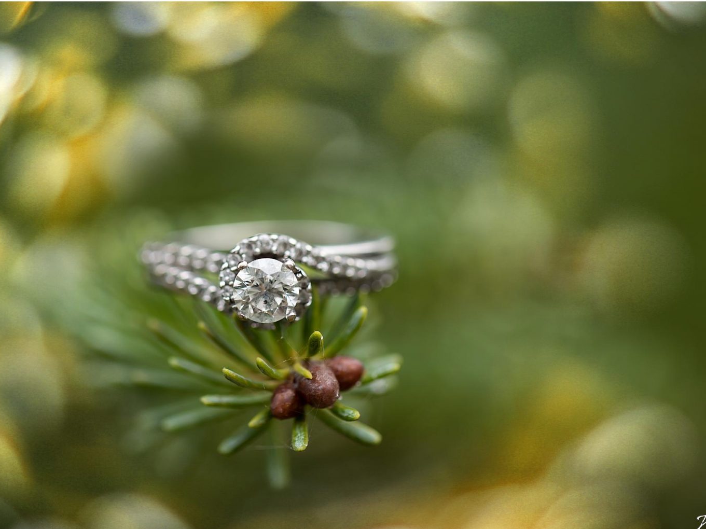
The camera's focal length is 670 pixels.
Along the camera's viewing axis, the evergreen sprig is five centimetres out.
